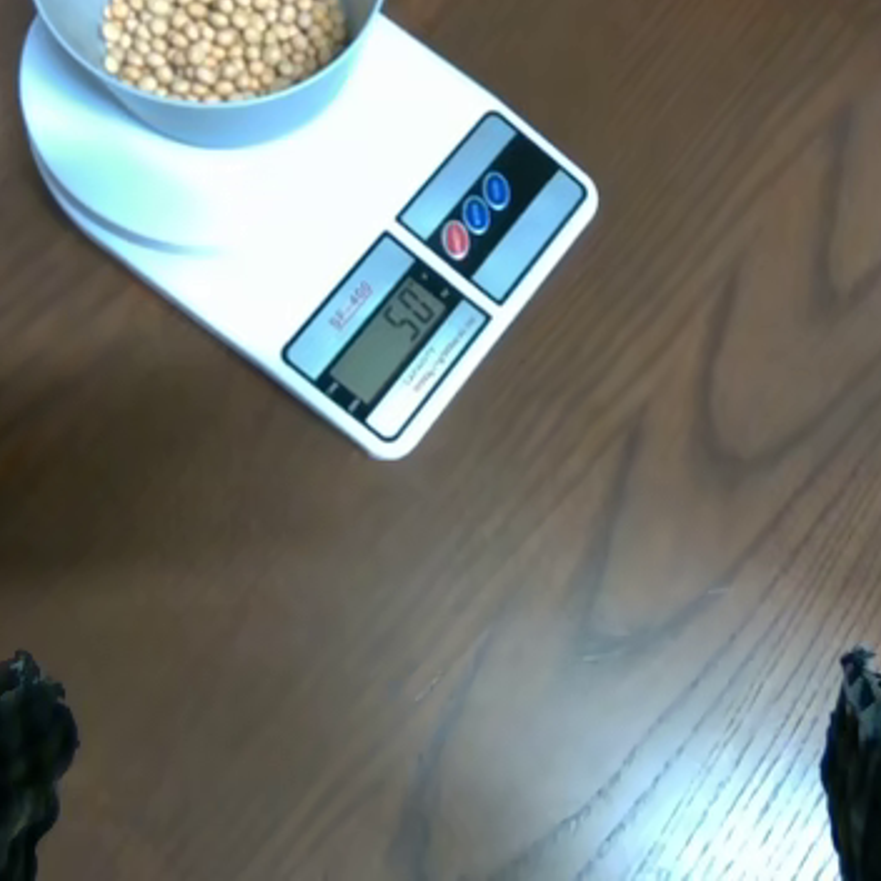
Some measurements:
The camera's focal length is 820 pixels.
Question: how much do we shift the wrist sideways to center the fingers on the bowl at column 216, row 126
Tell me briefly.
Answer: Looks like 8.2 cm left.

Question: Given the gripper's current pointing direction, how far ahead of the fingertips is the scale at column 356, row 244? Tell me briefly.
Answer: Around 25.4 cm to go.

Question: In the wrist cam view, is the bowl up or down from where the gripper points, and by how much? Tell me briefly.
Answer: Looks like 4.3 cm up.

